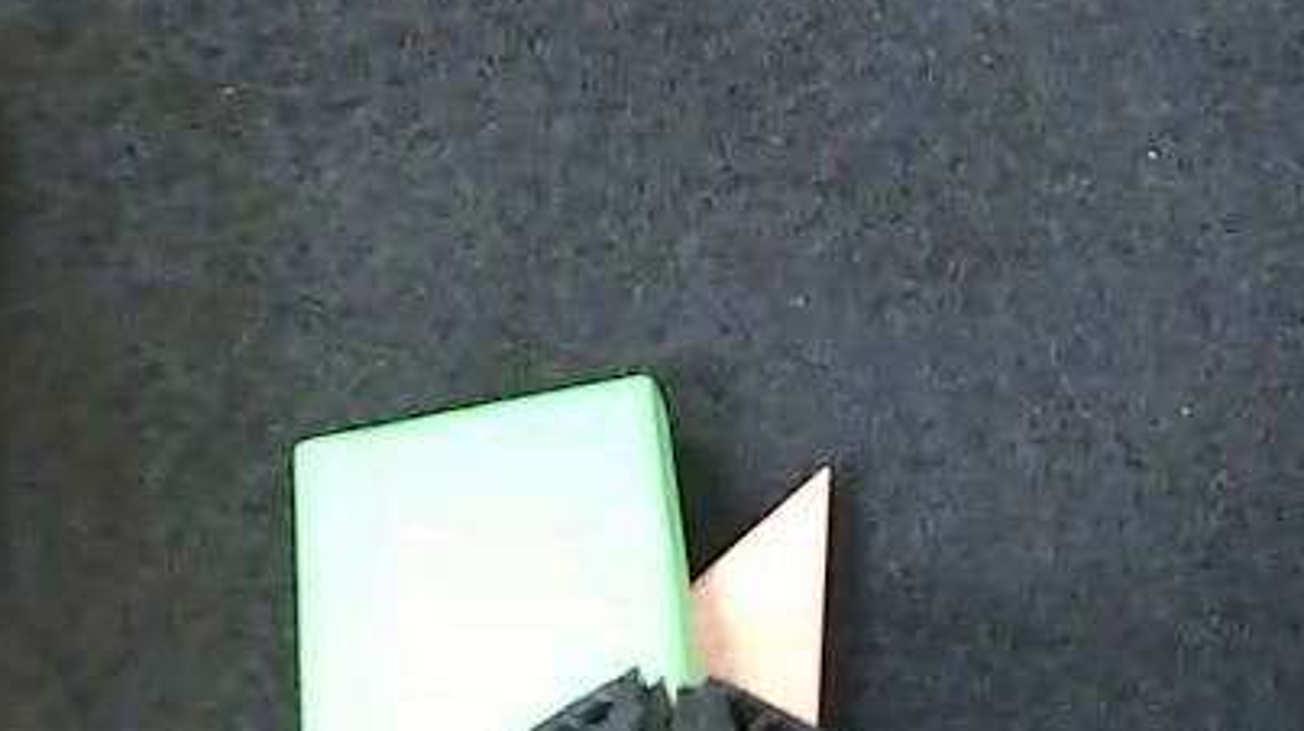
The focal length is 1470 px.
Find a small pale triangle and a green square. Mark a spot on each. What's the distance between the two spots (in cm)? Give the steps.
Small pale triangle: at (774, 619), depth ≈ 13.9 cm
Green square: at (483, 580), depth ≈ 13.2 cm
Offset in the image plane ≈ 2.6 cm
Depth offset = 13.9 - 13.2 = 0.7 cm
Straight-line distance = √(offset in the image plane² + depth offset²) = √(2.6² + 0.7²) = 2.7 cm
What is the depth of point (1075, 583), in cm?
14.9
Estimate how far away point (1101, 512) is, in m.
0.150
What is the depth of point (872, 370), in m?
0.151
